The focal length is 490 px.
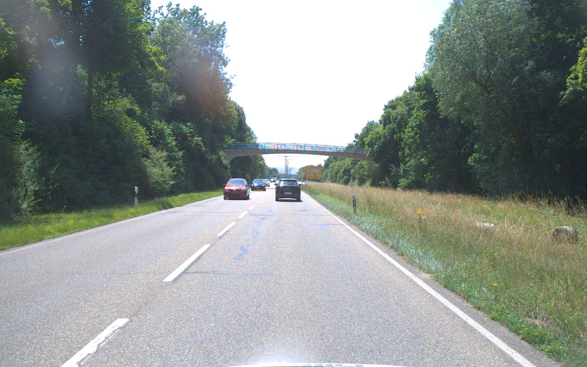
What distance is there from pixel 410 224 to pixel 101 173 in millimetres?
18525

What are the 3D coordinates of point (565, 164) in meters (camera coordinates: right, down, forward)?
(20.23, -1.15, 37.35)

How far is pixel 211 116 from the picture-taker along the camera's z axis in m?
60.7

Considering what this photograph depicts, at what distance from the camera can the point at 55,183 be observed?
820 inches

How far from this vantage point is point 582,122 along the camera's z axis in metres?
30.0

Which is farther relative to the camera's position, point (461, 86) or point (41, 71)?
point (461, 86)

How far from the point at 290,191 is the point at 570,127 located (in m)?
17.6

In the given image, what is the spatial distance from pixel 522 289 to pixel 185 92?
51677mm

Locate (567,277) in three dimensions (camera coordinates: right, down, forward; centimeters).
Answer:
(386, 132, 706)

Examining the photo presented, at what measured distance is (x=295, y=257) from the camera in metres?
9.61

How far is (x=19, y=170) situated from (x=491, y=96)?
83.0 ft

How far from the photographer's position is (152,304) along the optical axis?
5.95 m

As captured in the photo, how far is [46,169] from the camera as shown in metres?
21.4

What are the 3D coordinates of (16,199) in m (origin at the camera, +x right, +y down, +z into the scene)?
(-10.51, 0.67, 18.38)

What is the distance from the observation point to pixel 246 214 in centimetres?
2083

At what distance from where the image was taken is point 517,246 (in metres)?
8.81

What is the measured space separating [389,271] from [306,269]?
1400mm

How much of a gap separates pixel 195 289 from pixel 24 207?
14.6 m

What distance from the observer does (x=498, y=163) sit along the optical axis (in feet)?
116

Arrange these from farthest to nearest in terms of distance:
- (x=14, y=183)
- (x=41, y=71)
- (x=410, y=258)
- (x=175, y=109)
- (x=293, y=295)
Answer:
(x=175, y=109), (x=41, y=71), (x=14, y=183), (x=410, y=258), (x=293, y=295)

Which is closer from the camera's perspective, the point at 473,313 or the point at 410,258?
the point at 473,313

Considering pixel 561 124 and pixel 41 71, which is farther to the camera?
pixel 561 124

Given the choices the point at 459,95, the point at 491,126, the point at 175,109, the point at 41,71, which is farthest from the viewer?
the point at 175,109
